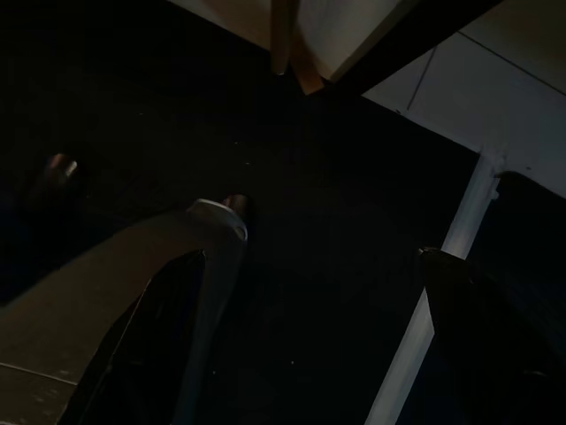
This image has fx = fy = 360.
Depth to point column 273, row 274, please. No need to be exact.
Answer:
about 0.67 m
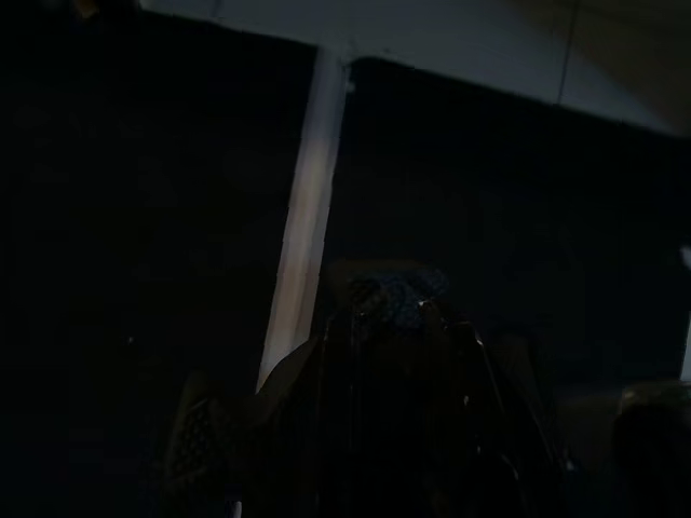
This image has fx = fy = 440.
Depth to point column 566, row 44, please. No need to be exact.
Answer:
about 0.76 m
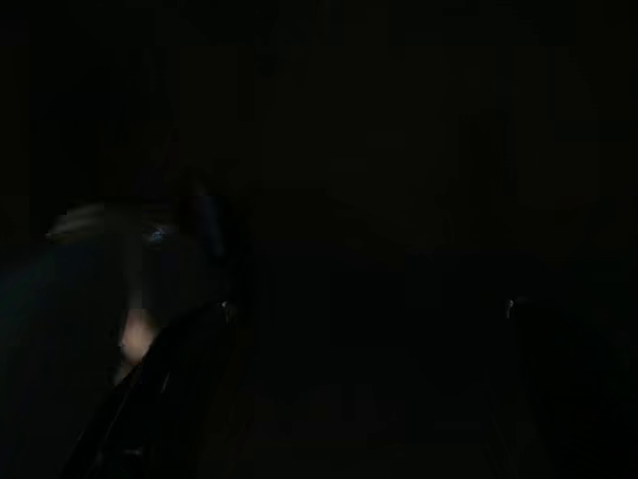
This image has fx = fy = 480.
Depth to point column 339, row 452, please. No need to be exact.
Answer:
about 0.81 m
